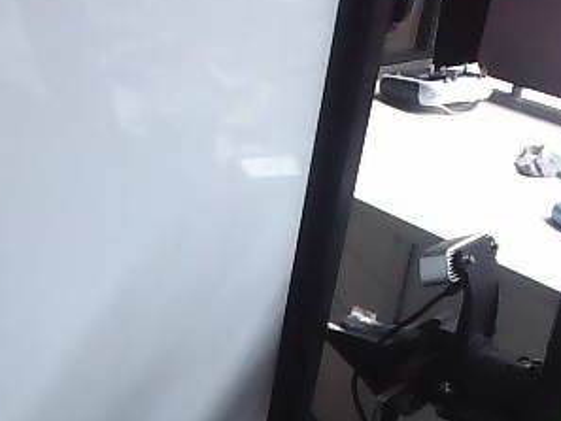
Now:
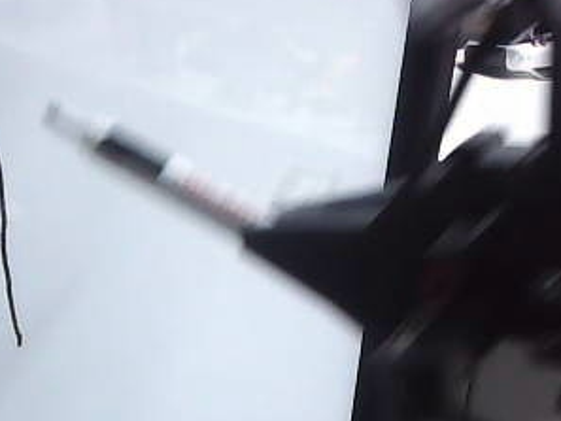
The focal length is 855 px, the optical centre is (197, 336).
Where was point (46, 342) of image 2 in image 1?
out of view
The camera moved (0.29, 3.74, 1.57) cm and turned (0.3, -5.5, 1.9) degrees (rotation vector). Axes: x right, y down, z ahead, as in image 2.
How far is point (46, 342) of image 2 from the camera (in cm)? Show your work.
Match in image 1: out of view, so can't triangulate
Depth by eye ≈ 45.1 cm
